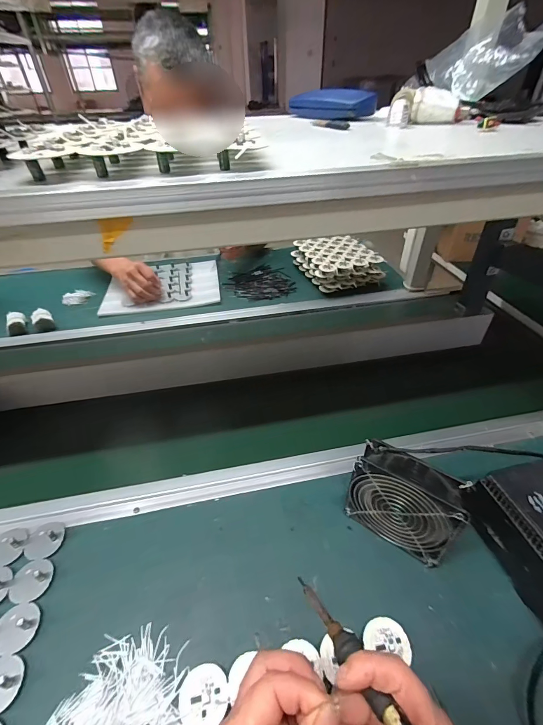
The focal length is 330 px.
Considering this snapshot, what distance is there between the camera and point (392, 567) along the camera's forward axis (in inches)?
15.59

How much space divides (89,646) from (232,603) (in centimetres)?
15.1

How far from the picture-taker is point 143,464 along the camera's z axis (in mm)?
643

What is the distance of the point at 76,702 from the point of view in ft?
1.025

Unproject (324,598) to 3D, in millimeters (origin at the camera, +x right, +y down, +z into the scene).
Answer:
(61, 269, 374)

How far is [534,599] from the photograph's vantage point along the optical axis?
0.349 meters

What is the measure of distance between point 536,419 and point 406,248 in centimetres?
52.0

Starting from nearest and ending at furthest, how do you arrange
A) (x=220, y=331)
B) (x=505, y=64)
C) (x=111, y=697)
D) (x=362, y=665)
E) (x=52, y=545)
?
1. (x=362, y=665)
2. (x=111, y=697)
3. (x=52, y=545)
4. (x=505, y=64)
5. (x=220, y=331)

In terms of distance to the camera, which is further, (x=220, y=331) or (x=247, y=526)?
(x=220, y=331)

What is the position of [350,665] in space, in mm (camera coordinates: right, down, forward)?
(53, 204, 221)

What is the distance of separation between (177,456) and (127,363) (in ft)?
0.715

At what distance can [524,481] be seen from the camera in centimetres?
38.2

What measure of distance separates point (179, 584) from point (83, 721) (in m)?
0.128

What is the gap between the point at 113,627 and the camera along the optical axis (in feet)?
1.172

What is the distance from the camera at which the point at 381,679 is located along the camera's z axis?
0.214 metres

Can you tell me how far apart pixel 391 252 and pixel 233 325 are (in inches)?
23.44

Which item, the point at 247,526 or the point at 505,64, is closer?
the point at 247,526

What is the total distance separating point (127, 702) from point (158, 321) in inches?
26.79

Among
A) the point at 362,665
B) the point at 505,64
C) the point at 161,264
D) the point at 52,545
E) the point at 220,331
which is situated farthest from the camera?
the point at 161,264

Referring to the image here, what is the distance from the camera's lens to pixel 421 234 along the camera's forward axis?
81.2 centimetres

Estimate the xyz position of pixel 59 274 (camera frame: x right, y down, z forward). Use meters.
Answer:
(-0.660, -0.276, 1.023)

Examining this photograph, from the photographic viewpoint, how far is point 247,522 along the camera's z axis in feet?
1.458
